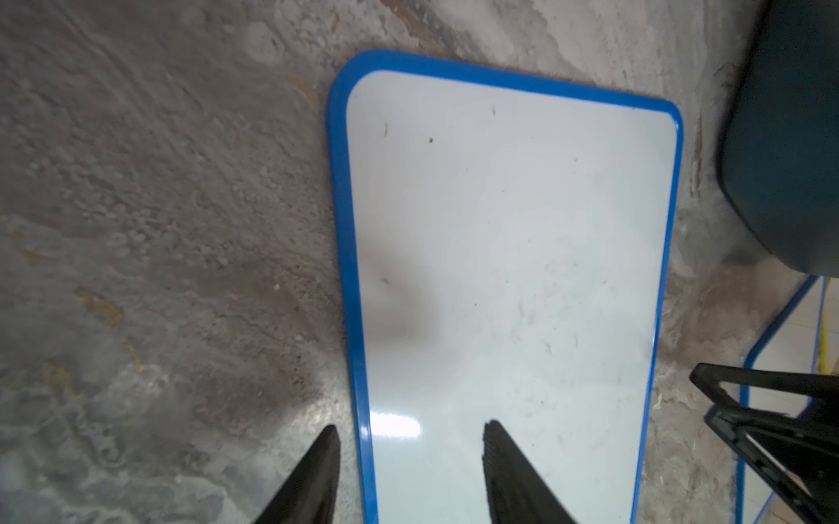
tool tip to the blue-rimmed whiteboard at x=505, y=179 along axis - 3 inches
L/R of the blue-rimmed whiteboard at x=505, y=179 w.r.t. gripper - Right
